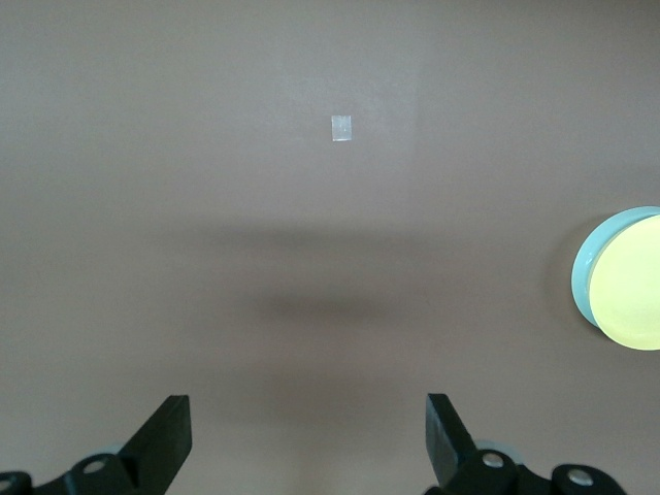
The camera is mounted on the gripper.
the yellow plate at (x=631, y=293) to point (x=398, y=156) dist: 36.2cm.
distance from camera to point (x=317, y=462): 60.5cm.
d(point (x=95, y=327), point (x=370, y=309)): 38.6cm.
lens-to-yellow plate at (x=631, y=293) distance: 52.8cm.
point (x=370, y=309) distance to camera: 55.0cm.
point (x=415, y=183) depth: 51.2cm.
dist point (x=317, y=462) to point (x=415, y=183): 43.9cm.
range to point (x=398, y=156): 50.5cm.
